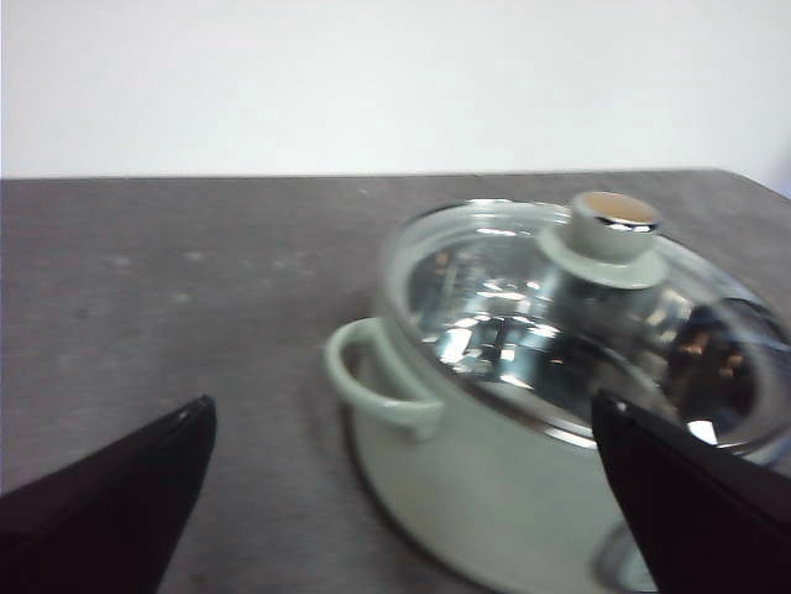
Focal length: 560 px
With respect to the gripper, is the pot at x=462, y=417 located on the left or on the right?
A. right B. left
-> A. right
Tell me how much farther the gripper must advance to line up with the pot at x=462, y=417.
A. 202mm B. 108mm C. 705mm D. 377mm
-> B. 108mm
